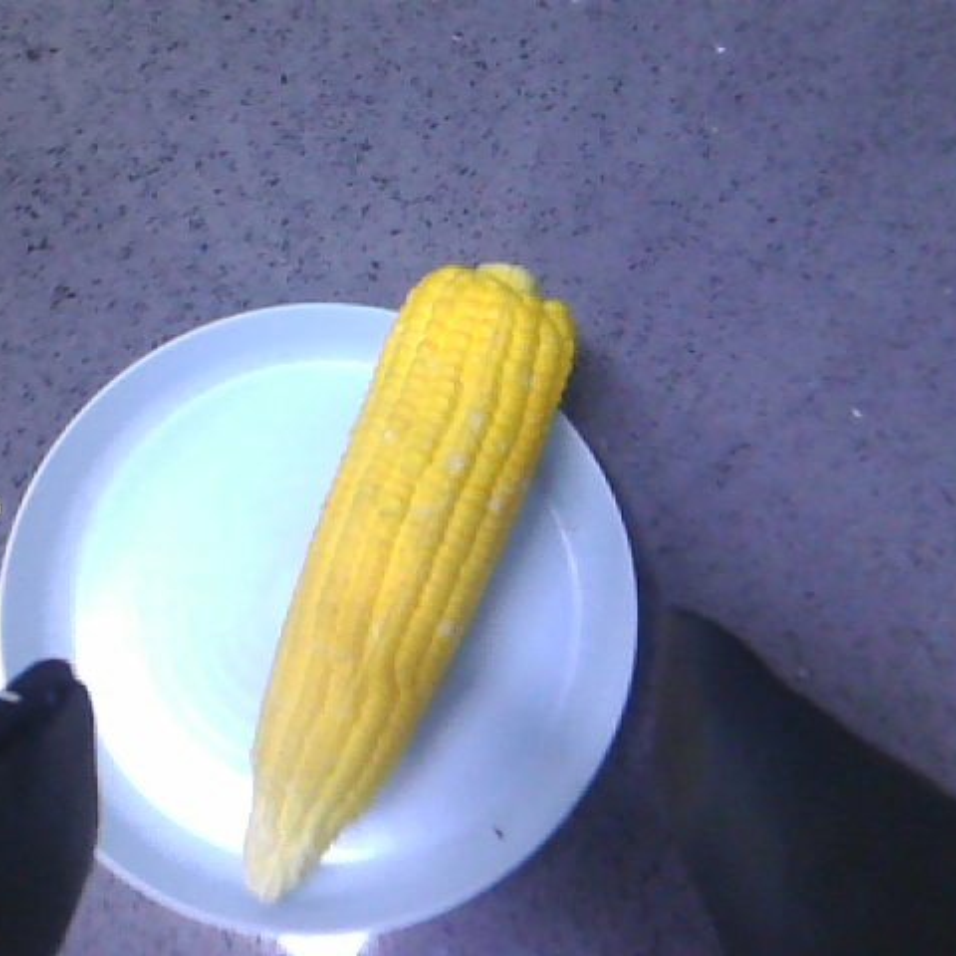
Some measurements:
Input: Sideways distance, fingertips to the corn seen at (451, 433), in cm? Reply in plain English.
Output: The horizontal offset in the image from the tool tip to the corn seen at (451, 433) is 1.9 centimetres right.
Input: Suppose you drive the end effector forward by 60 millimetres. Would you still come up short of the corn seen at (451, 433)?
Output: Yes.
